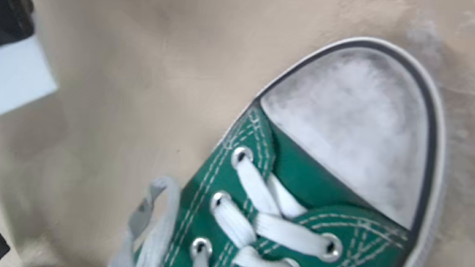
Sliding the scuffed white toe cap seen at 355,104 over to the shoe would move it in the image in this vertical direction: down.
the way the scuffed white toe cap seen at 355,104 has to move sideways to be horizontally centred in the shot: left.
